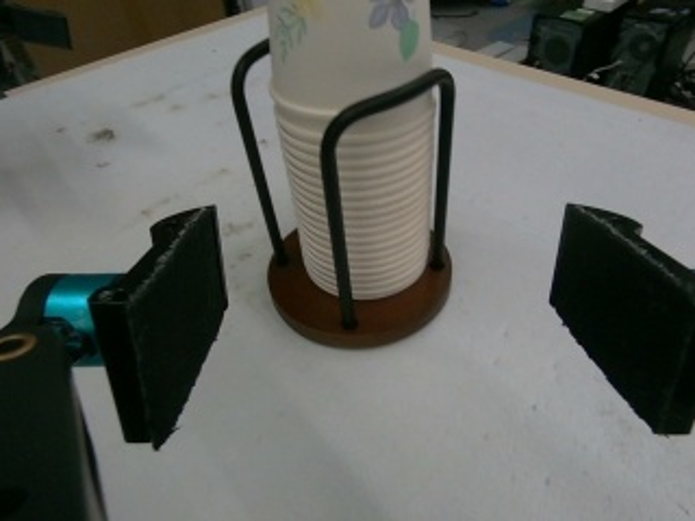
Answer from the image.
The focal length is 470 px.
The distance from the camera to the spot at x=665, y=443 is 7.8 inches.
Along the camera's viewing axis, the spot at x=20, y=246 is 13.0 inches out.
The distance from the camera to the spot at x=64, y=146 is 17.0 inches.
